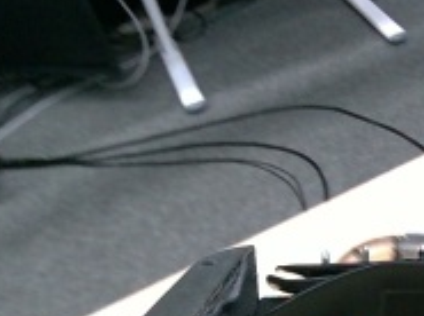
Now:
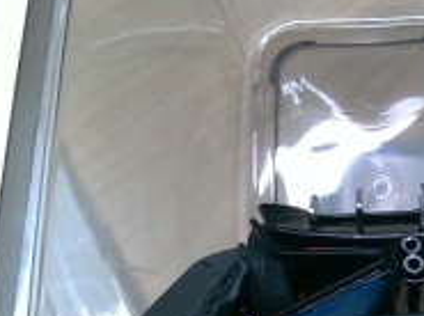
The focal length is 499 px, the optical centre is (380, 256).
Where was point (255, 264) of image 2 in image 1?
on the gripper
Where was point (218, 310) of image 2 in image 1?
on the gripper
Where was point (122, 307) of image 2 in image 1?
out of view
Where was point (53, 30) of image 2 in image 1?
out of view
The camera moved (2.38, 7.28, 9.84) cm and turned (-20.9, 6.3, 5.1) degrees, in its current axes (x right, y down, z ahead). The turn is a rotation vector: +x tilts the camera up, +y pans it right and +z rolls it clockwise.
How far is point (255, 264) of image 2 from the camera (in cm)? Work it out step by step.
Same point in image 1: it moves with the camera, so can't triangulate
Estimated depth ≈ 9.4 cm
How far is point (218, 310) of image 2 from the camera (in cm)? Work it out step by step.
Same point in image 1: it moves with the camera, so can't triangulate
Estimated depth ≈ 7.8 cm
